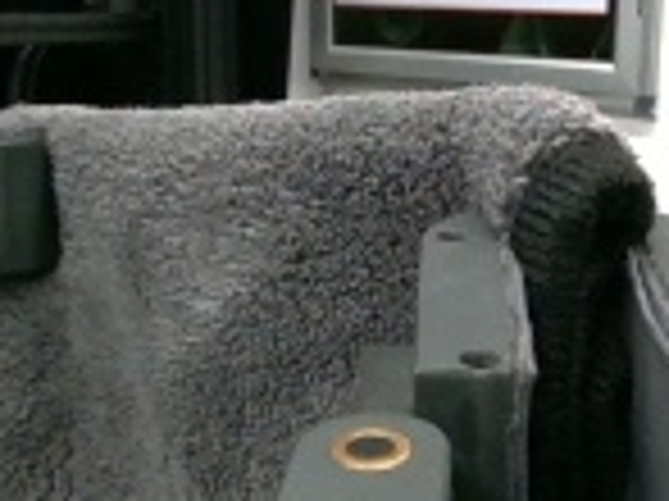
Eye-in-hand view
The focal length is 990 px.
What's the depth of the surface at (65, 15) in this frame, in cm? 140.8 cm
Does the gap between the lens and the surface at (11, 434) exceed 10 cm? yes
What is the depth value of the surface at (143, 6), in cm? 149.1 cm
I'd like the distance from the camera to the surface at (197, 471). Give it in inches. 7.0 in
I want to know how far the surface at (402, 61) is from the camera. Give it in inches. 61.7 in
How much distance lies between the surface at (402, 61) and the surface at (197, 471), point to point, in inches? 56.6 in
